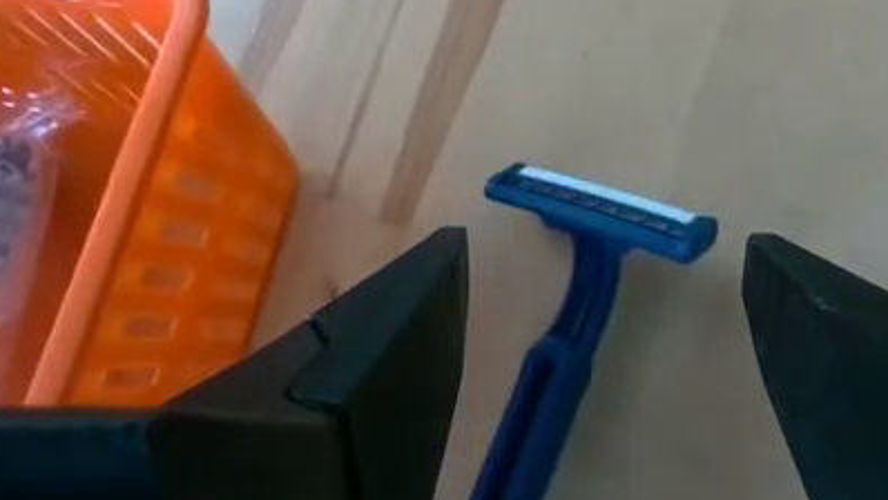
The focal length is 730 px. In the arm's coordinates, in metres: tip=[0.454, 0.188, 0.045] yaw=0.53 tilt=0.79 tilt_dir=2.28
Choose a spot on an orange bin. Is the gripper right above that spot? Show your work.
Orange bin: pixel (36, 168)
Going straight down, the gripper lands at: (621, 306)
Offset right in the picture ≈ -0.116 m
Offset up in the picture ≈ 0.029 m
Picture right, in the arm's axes = (cos(yaw), sin(yaw)) = (cos(0.53), sin(0.53)) = (0.863, 0.506)
Picture up, in the arm's axes = (-sin(yaw), cos(yaw)) = (-0.506, 0.863)
Move = offset right × picture right + offset up × picture up = -0.116 × (0.863, 0.506) + 0.029 × (-0.506, 0.863) = (-0.115, -0.034) m
New position = tip + move = (0.454, 0.188) + (-0.115, -0.034) = (0.339, 0.154) m
Length of the move = √((-0.115)² + (-0.034)²) = 0.120 m
Lined up (within 0.02 m)? 0.120 ≥ 0.02, so no
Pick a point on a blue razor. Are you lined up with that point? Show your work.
Blue razor: pixel (572, 329)
Going straight down, the gripper lands at: (621, 306)
Offset right in the picture ≈ -0.009 m
Offset up in the picture ≈ -0.004 m
Picture right, in the arm's axes = (cos(yaw), sin(yaw)) = (cos(0.53), sin(0.53)) = (0.863, 0.506)
Picture up, in the arm's axes = (-sin(yaw), cos(yaw)) = (-0.506, 0.863)
Move = offset right × picture right + offset up × picture up = -0.009 × (0.863, 0.506) + (-0.004) × (-0.506, 0.863) = (-0.006, -0.008) m
New position = tip + move = (0.454, 0.188) + (-0.006, -0.008) = (0.448, 0.180) m
Length of the move = √((-0.006)² + (-0.008)²) = 0.010 m
Lined up (within 0.02 m)? 0.010 < 0.02, so yes
